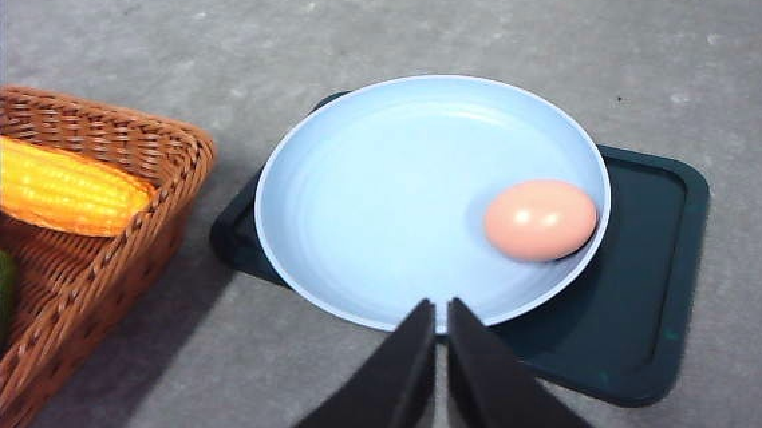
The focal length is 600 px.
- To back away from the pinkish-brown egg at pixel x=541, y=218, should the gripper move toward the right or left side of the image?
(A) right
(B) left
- (B)
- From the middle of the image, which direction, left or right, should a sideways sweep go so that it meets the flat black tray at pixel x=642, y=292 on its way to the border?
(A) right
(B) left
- (A)
